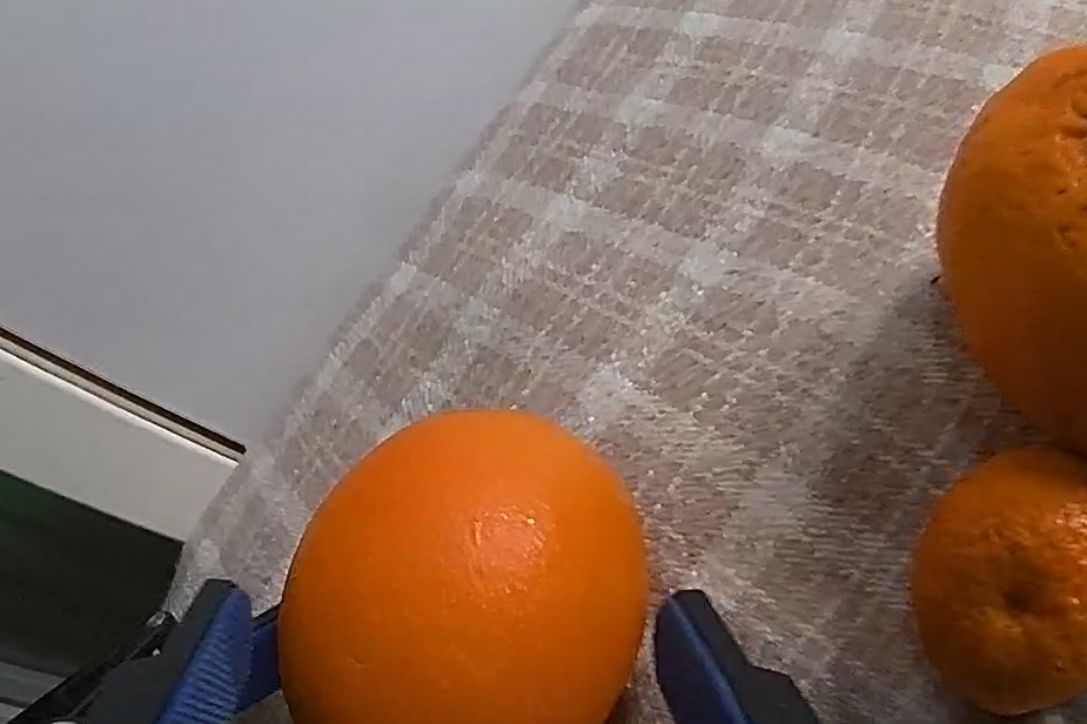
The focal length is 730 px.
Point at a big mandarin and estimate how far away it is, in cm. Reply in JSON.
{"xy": [469, 578], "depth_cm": 10.1}
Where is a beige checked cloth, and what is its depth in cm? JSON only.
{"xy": [684, 254], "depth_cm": 16.1}
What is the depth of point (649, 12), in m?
0.203
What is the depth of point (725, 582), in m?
0.124
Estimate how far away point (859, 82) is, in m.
0.143
